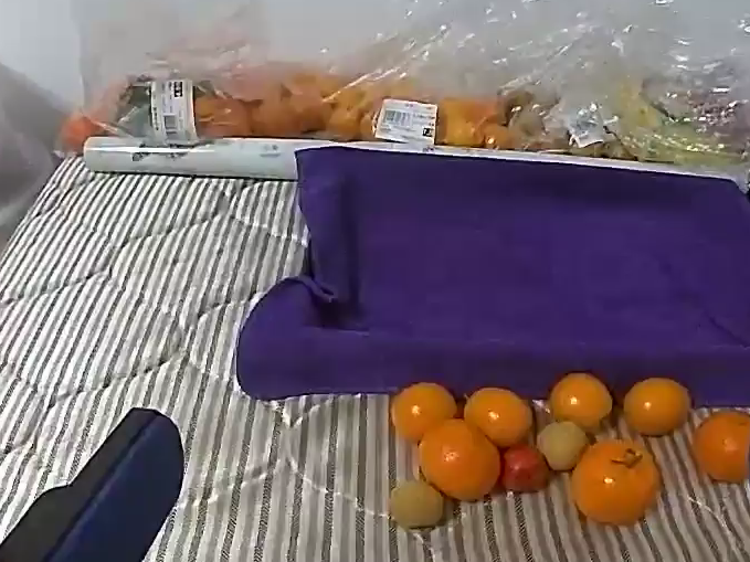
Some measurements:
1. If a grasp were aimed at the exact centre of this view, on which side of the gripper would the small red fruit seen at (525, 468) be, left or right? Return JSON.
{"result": "right"}
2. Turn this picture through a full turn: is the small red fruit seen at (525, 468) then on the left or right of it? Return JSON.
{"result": "right"}
